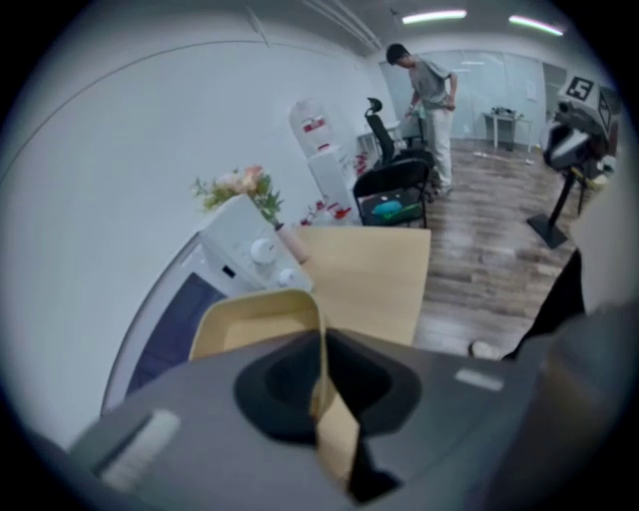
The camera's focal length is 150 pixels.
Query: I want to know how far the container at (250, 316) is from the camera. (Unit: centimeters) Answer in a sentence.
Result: It's roughly 16.7 cm from the lens.
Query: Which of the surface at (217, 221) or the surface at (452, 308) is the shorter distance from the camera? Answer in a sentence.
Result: The surface at (217, 221) sits closer.
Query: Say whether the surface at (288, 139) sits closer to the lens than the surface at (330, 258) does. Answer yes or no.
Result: No.
